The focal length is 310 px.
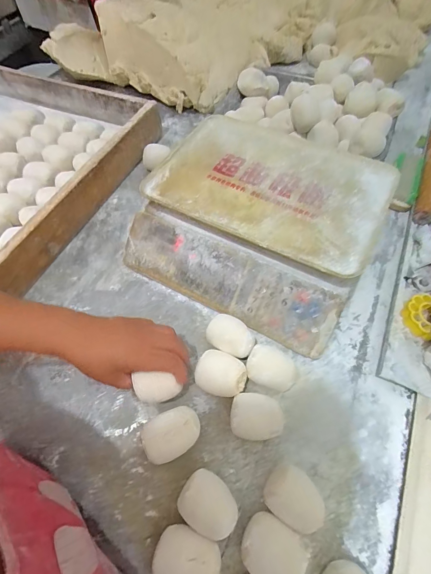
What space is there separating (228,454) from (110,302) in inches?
10.87

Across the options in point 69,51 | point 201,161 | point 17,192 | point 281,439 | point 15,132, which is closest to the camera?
point 281,439

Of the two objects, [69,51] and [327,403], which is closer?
[327,403]

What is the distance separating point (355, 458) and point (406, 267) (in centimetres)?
29.8

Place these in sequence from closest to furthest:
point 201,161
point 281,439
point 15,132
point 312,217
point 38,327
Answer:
point 38,327 < point 281,439 < point 312,217 < point 201,161 < point 15,132

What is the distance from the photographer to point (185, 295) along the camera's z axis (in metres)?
0.473

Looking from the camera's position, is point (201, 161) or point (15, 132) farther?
point (15, 132)

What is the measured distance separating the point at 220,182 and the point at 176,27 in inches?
18.07

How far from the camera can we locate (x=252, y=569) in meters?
0.289

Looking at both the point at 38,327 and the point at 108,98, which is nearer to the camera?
the point at 38,327

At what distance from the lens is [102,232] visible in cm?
55.0

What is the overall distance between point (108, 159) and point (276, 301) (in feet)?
1.288

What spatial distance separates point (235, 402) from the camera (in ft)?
1.185

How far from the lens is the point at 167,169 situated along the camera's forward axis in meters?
0.488

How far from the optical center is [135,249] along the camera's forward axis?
486mm

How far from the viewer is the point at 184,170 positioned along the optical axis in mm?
490

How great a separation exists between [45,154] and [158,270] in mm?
351

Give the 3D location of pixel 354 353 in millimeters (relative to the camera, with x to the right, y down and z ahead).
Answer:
(193, 93, 427)

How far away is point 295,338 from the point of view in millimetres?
416

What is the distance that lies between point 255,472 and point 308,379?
13.3cm

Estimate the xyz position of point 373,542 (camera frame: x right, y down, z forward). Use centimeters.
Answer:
(16.8, 27.1, 32.5)

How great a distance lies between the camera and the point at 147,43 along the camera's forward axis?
0.695 metres

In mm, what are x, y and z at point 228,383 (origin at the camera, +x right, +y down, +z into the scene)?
(15, 115, 367)
